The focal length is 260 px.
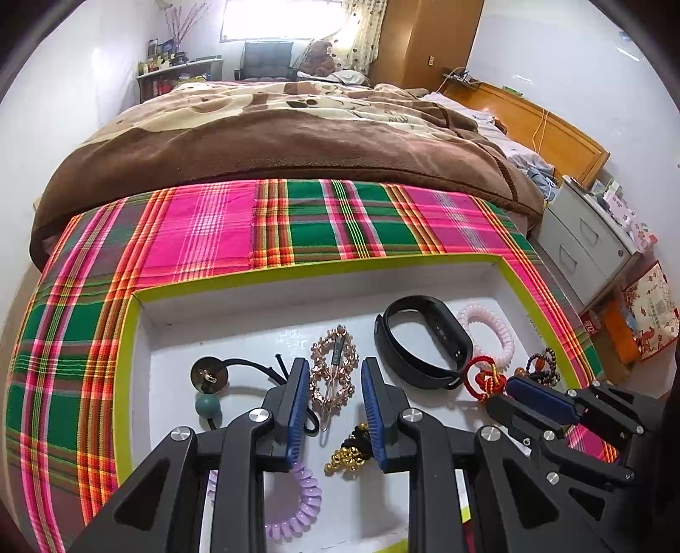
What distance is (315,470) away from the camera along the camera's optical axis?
10.8 cm

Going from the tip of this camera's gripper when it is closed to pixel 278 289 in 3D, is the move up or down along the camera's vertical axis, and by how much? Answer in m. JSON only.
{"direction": "up", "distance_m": 0.040}

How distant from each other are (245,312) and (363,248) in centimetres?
11.1

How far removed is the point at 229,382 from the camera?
128 millimetres

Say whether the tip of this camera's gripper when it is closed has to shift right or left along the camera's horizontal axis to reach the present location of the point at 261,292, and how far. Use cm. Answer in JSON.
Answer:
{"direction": "left", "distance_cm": 4.4}

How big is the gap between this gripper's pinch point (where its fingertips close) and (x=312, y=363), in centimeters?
1.9

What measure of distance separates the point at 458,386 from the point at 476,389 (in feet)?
0.051

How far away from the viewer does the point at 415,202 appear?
28.3 centimetres

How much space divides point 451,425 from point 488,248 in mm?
209

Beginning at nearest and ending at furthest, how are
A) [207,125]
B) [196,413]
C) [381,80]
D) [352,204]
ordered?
[196,413], [352,204], [207,125], [381,80]

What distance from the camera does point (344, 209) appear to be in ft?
0.807

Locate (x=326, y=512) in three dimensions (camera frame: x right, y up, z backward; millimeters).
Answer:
(-5, -103, -95)

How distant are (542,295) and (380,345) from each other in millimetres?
217

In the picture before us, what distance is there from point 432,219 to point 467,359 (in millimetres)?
179

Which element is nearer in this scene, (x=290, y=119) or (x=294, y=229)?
(x=294, y=229)

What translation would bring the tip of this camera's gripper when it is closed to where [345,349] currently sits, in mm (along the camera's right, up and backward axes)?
(5, 4, -20)

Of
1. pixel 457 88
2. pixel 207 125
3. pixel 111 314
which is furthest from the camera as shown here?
pixel 457 88

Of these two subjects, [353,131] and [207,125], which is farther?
[353,131]

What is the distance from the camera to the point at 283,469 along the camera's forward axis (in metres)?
0.066

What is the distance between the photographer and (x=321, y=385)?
0.136m

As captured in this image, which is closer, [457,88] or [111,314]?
[111,314]

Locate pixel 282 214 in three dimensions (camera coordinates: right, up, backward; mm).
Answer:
(-49, 76, -227)

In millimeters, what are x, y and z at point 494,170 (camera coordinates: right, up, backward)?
(534, 431, -695)

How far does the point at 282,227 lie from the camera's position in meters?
0.216

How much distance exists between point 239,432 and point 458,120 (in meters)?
1.424

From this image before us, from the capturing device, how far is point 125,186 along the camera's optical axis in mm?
378

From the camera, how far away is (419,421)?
0.244ft
